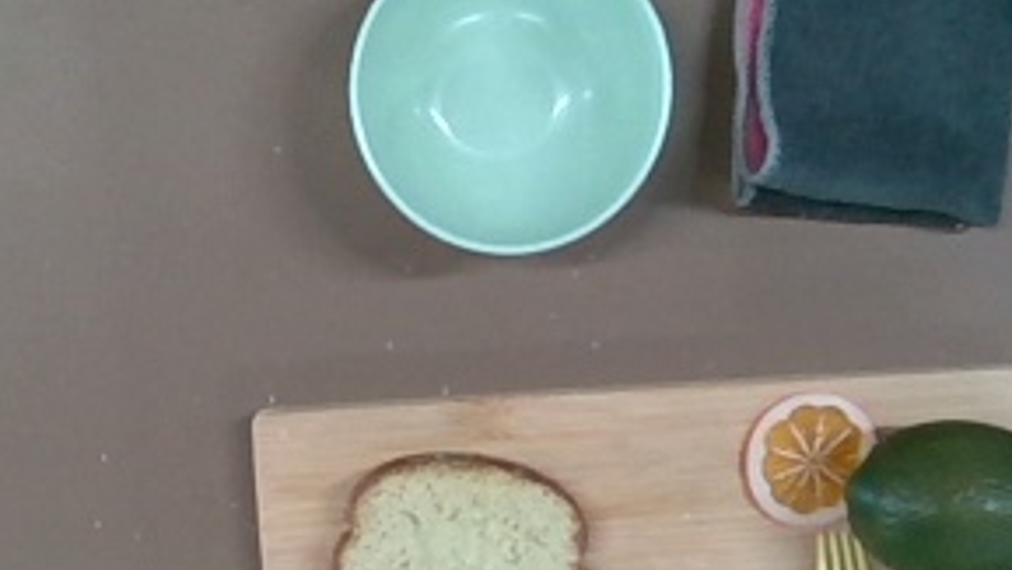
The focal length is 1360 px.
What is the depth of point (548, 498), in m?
0.562
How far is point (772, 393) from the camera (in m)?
0.566
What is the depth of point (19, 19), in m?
0.539
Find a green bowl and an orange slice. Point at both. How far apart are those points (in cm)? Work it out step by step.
Green bowl: at (509, 64), depth ≈ 53.5 cm
Orange slice: at (814, 435), depth ≈ 56.6 cm
Gap across the image ≈ 19.6 cm
Depth gap = 56.6 - 53.5 = 3.1 cm
Straight-line distance = √(gap across the image² + depth gap²) = √(19.6² + 3.1²) = 19.8 cm
